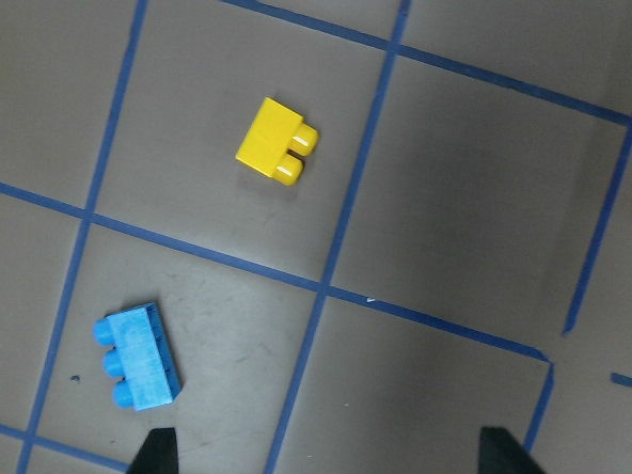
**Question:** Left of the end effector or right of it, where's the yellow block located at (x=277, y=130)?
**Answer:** Left

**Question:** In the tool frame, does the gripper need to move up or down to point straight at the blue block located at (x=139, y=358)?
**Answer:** Down

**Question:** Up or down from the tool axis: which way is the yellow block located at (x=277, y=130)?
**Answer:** Up

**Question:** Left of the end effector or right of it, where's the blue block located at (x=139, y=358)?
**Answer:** Left

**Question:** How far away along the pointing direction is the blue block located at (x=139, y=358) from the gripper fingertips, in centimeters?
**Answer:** 29 cm

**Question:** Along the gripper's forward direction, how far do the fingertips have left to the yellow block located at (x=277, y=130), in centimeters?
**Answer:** 30 cm

